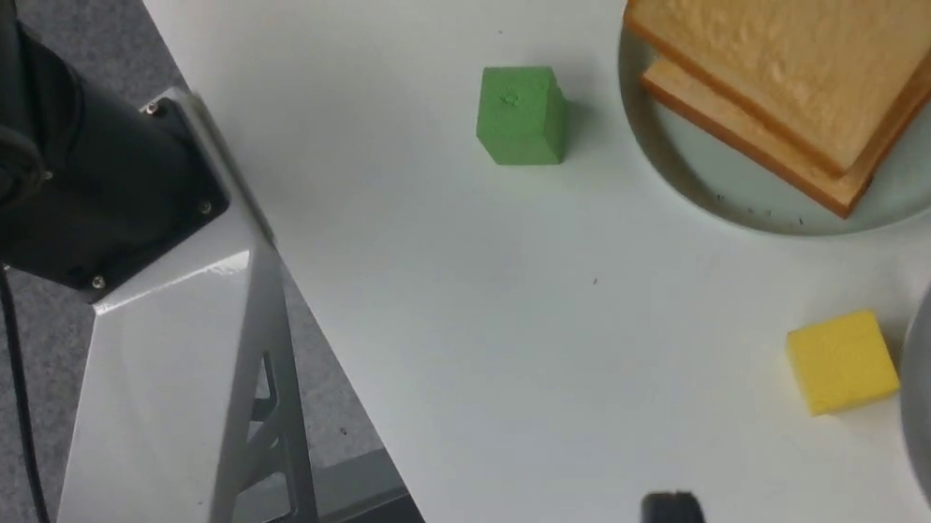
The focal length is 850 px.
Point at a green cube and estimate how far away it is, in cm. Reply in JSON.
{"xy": [524, 106], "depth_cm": 40.2}
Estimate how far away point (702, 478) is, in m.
0.384
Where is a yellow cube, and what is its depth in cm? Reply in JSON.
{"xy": [841, 361], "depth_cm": 34.6}
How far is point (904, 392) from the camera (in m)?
0.357
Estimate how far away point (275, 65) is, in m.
0.483
